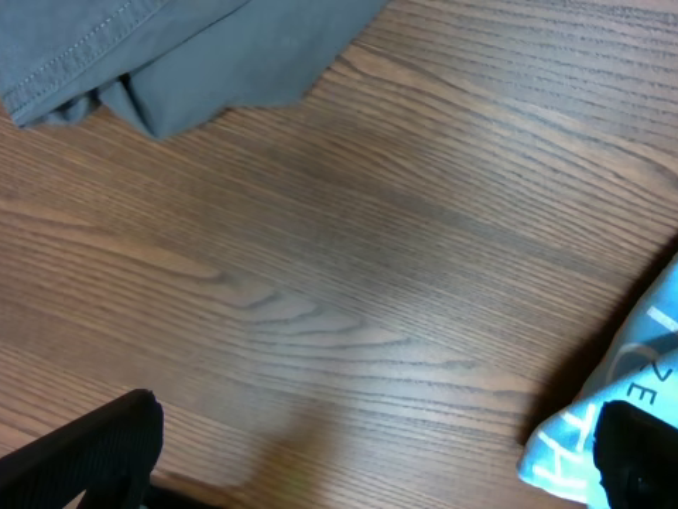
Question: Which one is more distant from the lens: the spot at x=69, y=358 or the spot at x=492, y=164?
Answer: the spot at x=69, y=358

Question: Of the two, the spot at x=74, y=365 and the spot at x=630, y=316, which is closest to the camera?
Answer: the spot at x=630, y=316

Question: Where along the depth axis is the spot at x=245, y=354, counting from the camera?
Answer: 33.4 centimetres

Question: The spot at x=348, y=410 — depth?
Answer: 33.3 centimetres

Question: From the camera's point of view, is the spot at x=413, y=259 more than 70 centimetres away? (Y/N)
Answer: N

